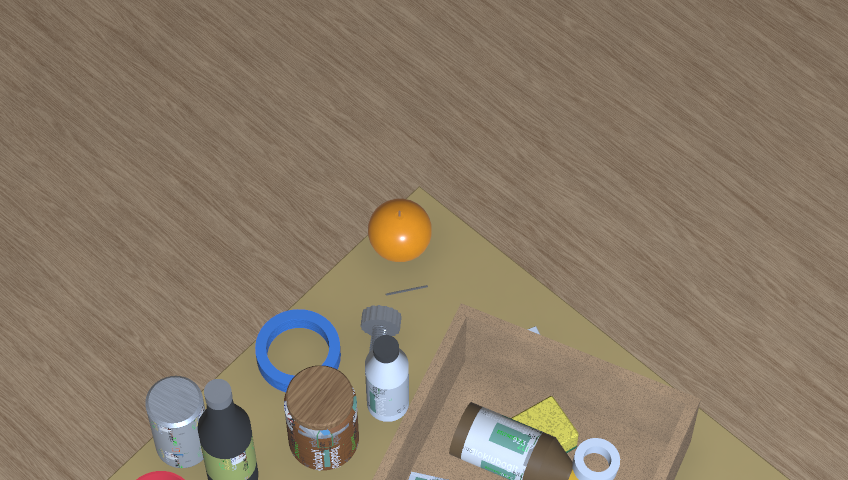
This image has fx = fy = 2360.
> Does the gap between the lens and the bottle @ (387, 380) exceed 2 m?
Yes.
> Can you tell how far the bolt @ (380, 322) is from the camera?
About 2.83 m from the camera.
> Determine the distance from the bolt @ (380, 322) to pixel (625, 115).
About 1.09 m, straight-line.
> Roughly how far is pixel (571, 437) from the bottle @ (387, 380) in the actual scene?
About 0.23 m apart.
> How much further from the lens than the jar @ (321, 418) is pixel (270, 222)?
Estimated 1.04 m.
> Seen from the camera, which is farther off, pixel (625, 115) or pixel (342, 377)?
The farther one is pixel (625, 115).
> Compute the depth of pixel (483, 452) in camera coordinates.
2.69 m.
